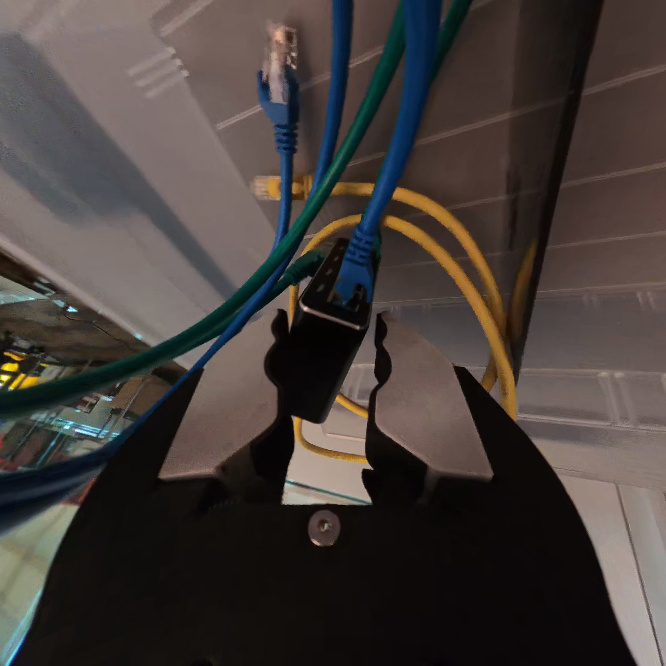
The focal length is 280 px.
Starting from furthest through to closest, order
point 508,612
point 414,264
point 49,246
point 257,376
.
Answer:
point 49,246, point 414,264, point 257,376, point 508,612

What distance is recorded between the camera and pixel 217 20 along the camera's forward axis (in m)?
0.108

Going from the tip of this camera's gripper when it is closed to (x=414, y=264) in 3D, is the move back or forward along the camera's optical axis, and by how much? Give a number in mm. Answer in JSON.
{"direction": "forward", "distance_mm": 36}

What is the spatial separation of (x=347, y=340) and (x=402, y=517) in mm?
61

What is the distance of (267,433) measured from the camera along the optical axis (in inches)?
2.77

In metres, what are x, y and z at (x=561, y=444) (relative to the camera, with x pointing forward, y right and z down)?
(0.139, 0.114, 0.056)

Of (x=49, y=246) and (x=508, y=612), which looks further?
(x=49, y=246)

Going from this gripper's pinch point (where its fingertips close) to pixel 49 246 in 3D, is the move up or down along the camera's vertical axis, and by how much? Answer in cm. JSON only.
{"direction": "up", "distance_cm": 7.4}

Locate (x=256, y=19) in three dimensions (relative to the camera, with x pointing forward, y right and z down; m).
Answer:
(0.105, -0.029, -0.118)

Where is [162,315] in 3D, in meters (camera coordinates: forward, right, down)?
(0.331, -0.202, -0.021)

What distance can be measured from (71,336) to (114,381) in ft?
13.442

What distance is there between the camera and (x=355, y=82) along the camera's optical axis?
0.372 ft

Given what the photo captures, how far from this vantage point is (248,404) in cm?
7.9

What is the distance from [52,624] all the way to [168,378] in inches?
154.75

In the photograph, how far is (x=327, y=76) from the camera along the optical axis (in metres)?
0.114

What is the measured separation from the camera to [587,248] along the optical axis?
0.477ft

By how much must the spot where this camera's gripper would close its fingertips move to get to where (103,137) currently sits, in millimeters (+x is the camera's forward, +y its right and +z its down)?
(16, -131, -103)

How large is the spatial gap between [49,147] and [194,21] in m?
0.139

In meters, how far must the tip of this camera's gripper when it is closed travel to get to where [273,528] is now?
0.104

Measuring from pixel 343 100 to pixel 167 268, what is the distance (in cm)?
21.4

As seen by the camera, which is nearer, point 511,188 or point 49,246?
point 511,188

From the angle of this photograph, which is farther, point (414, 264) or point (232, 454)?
point (414, 264)

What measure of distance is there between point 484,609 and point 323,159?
0.461 ft

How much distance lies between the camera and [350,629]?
0.129 feet

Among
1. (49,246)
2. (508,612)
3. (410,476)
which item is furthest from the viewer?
(49,246)

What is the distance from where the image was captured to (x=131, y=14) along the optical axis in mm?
113

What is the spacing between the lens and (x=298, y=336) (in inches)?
4.17
